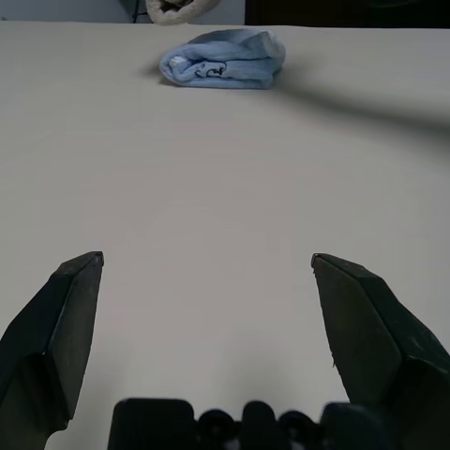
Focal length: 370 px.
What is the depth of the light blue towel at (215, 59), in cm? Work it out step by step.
True size ≈ 16.3 cm
Edges: (161, 59), (284, 59)
Size in the image = 284 − 161 = 123 px
Depth = focal length × true size ÷ size in the image = 370 × 16.3 ÷ 123 = 49.0 cm
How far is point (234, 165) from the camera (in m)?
0.340
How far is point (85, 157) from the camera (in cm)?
37.5
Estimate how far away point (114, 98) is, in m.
0.496
